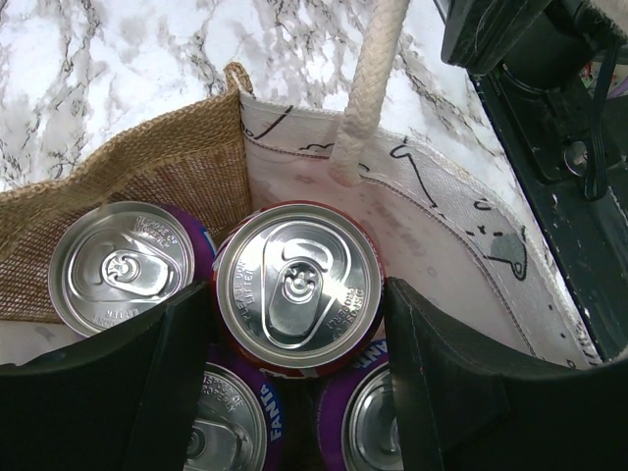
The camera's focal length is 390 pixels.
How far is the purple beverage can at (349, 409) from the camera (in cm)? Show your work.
Real size ≈ 2.7 cm
Edge pixels: (316, 414), (392, 404)
Apparent size = sqrt((392 - 316)^2 + (414 - 404)^2) = 77 px
Distance from the camera = focal length * real size / apparent size = 390 * 2.7 / 77 = 13.7 cm
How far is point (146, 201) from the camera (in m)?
0.155
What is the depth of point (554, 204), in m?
0.292
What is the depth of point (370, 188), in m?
0.151
